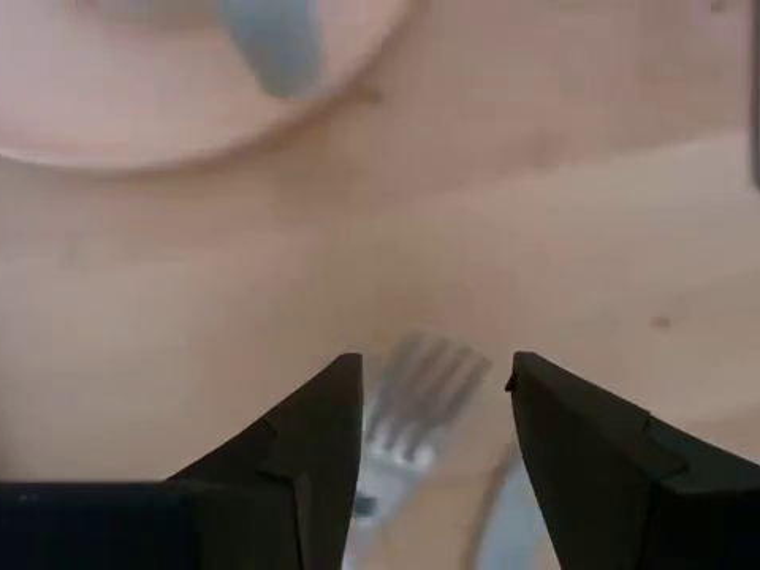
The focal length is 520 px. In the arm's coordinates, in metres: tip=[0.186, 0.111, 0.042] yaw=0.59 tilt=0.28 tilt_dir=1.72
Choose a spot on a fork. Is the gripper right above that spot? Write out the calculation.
Fork: pixel (410, 415)
Spot straight below the gripper: (397, 334)
Gap right in the picture ≈ 0.005 m
Gap up in the picture ≈ -0.026 m
Picture right, in the arm's axes = (cos(yaw), sin(yaw)) = (cos(0.59), sin(0.59)) = (0.831, 0.556)
Picture up, in the arm's axes = (-sin(yaw), cos(yaw)) = (-0.556, 0.831)
Move = gap right × picture right + gap up × picture up = 0.005 × (0.831, 0.556) + (-0.026) × (-0.556, 0.831) = (0.019, -0.019) m
Goal = tip + move = (0.186, 0.111) + (0.019, -0.019) = (0.205, 0.092) m
Distance to move = √(0.019² + (-0.019)²) = 0.027 m
Lined up (within 0.02 m)? 0.027 ≥ 0.02, so no
